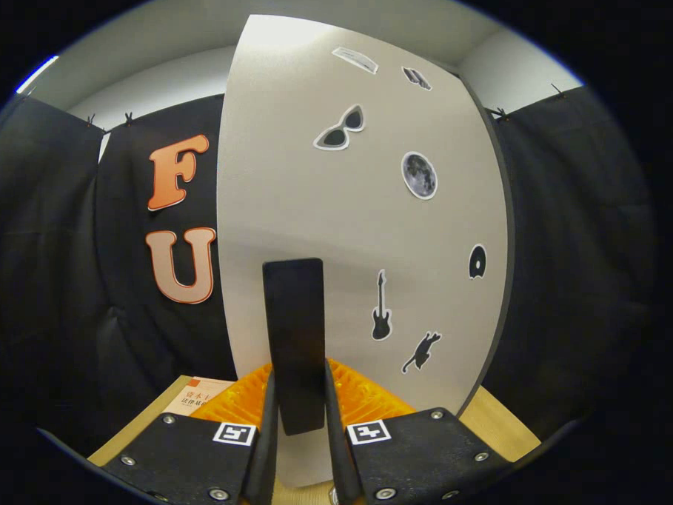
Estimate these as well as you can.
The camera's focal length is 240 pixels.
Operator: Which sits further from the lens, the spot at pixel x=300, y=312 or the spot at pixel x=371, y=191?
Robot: spot at pixel x=371, y=191
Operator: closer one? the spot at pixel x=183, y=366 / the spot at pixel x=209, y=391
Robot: spot at pixel x=209, y=391
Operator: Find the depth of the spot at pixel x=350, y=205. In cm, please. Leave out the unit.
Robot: 17.0
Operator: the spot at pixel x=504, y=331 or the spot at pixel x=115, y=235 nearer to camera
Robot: spot at pixel x=115, y=235
